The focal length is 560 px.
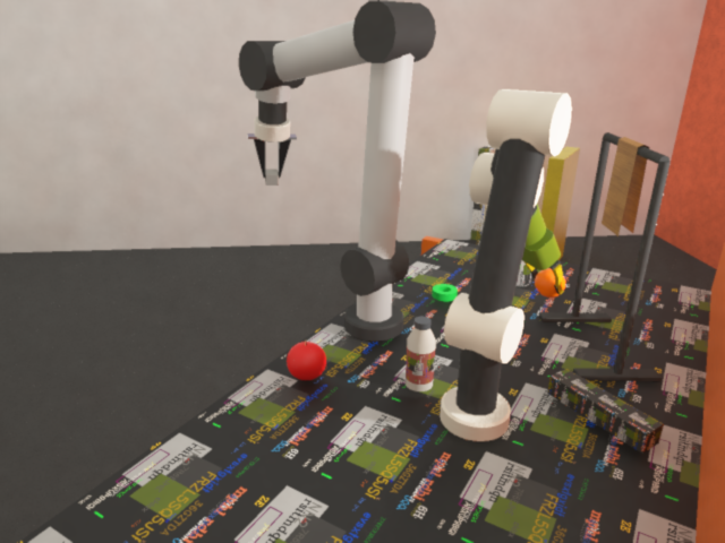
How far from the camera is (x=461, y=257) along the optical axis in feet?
5.474

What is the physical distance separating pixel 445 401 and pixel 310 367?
10.00 inches

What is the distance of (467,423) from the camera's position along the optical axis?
90.5 cm

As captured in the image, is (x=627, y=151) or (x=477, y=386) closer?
(x=477, y=386)

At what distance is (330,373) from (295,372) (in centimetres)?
8.0

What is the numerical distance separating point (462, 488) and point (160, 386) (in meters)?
1.998

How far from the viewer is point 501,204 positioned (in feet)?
2.730

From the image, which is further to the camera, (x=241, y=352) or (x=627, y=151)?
(x=241, y=352)

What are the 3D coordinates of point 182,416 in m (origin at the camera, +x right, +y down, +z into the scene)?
(-0.741, 0.601, 2.311)

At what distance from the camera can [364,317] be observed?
4.000 ft

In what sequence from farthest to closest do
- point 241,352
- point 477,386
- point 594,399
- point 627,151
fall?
point 241,352, point 627,151, point 594,399, point 477,386

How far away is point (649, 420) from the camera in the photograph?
907 millimetres

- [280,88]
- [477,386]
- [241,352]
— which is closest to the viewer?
[477,386]

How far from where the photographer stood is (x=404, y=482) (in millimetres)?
830

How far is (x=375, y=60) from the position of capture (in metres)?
0.979

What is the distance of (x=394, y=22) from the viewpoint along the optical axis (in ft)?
3.048

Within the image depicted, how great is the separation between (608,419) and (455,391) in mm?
254

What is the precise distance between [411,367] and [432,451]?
0.178 metres

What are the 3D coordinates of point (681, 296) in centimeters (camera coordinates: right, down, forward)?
(81.4, 6.5, 143.1)

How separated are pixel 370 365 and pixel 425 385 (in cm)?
13.1

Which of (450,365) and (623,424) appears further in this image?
(450,365)

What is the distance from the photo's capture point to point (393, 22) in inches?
36.62

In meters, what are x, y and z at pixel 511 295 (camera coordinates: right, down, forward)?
(0.229, 0.037, 0.861)
